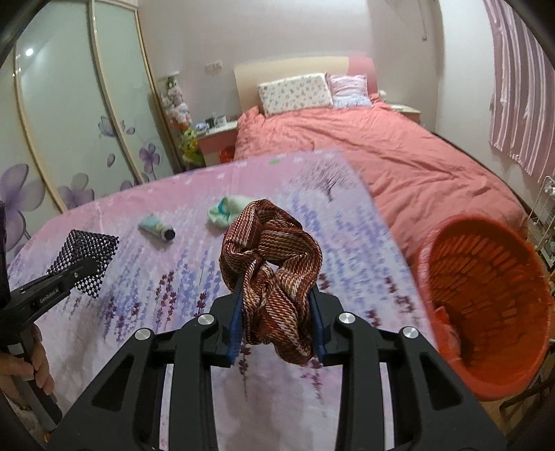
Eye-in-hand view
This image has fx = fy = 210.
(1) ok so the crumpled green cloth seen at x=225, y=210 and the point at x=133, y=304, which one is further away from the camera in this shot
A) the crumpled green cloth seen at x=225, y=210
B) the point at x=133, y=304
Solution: A) the crumpled green cloth seen at x=225, y=210
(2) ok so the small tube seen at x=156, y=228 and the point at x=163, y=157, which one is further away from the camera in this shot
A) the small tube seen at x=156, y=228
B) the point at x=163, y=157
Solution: B) the point at x=163, y=157
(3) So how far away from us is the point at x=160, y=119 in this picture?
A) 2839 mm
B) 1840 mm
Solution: B) 1840 mm
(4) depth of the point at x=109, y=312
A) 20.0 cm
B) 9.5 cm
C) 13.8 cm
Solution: A) 20.0 cm
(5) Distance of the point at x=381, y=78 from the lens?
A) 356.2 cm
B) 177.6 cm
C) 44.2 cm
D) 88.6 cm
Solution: B) 177.6 cm
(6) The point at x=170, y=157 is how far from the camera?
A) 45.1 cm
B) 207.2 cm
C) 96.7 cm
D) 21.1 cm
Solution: B) 207.2 cm
